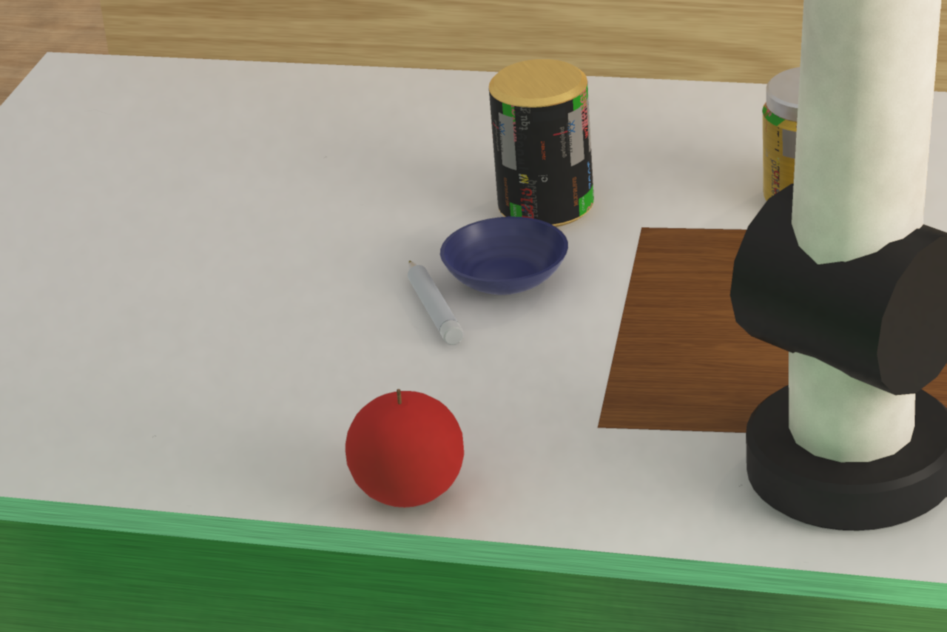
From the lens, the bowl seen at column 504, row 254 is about 6.1 feet away.
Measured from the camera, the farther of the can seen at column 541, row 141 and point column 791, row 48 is point column 791, row 48.
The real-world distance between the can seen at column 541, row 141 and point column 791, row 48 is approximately 1.5 feet.
